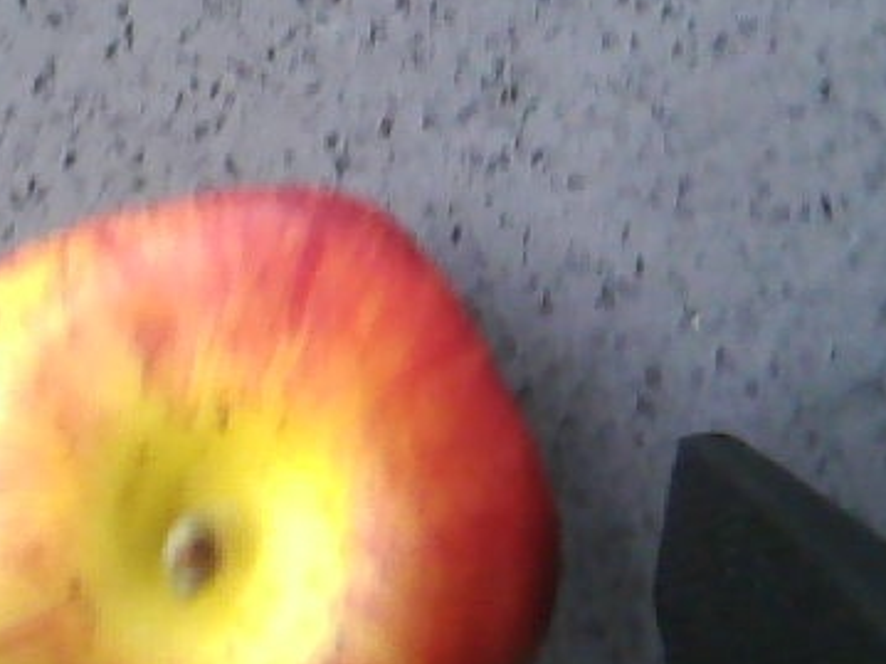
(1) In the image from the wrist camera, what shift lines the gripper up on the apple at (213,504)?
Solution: 6 millimeters left, then 1 millimeter up.
